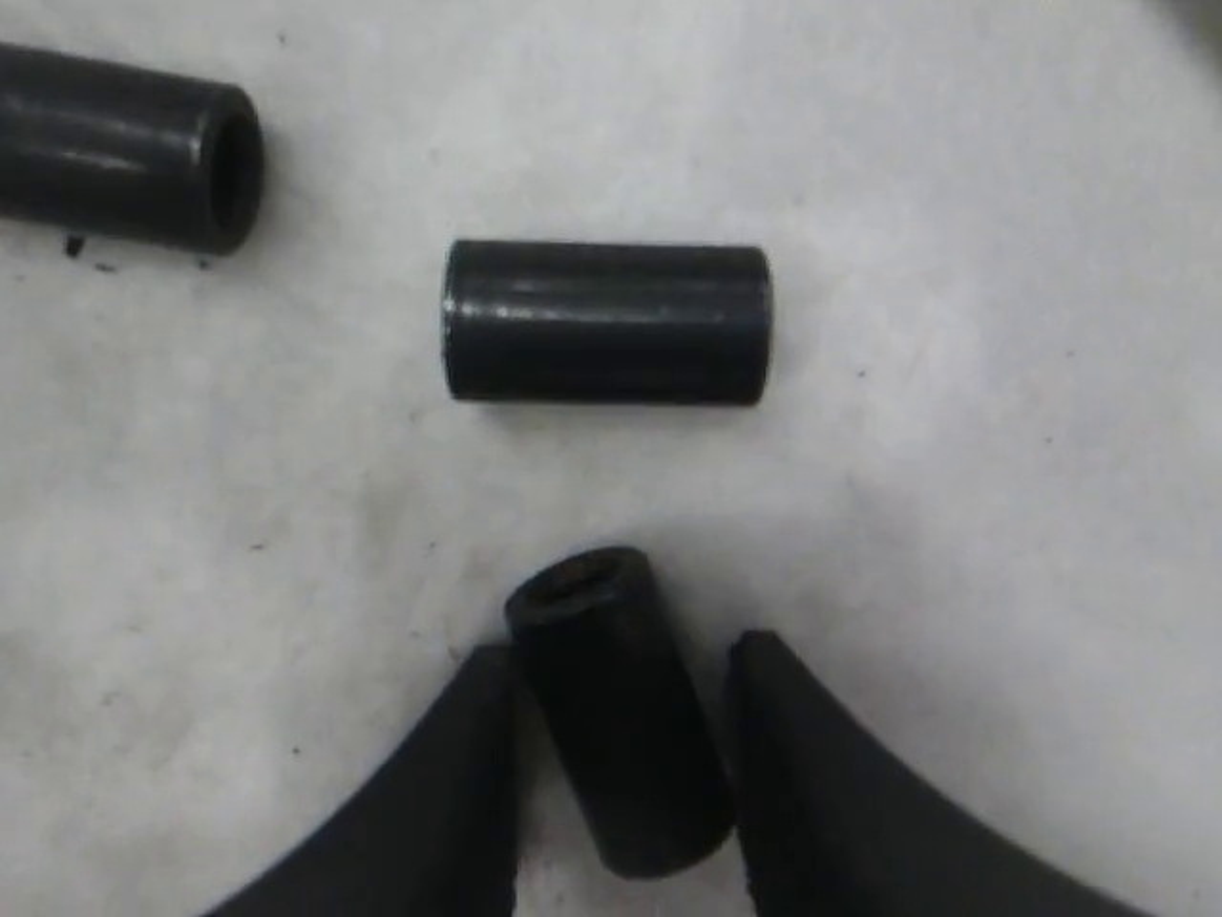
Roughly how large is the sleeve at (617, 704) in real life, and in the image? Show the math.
Real span ≈ 3.6 cm
Endpoints: (561, 562), (683, 868)
Apparent span = √((683 - 561)² + (868 - 562)²) = 329 px
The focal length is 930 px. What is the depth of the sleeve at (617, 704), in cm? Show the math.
Depth = focal length × real span / apparent span = 930 × 3.6 / 329 = 10.2 cm
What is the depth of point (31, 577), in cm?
11.3
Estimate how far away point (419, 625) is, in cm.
11.4
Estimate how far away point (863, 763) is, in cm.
8.2
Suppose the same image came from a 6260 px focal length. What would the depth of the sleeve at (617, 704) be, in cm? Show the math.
Depth = focal length × real span / apparent span = 6260 × 3.6 / 329 = 68.5 cm
